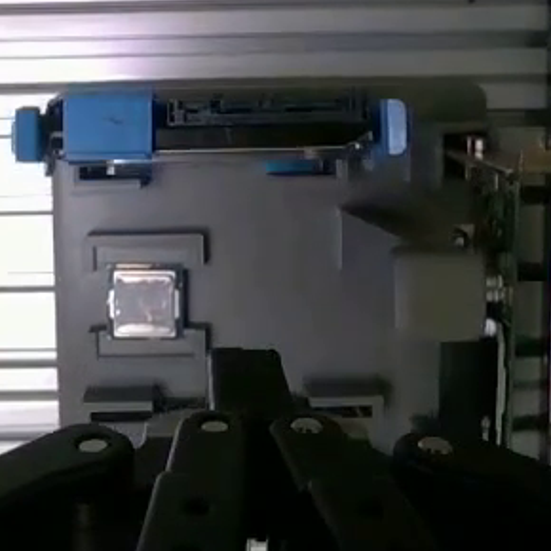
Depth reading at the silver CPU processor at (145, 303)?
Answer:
About 363 millimetres.
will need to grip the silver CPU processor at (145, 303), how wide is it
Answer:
About 35 millimetres.
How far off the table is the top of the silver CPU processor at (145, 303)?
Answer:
About 20 millimetres.
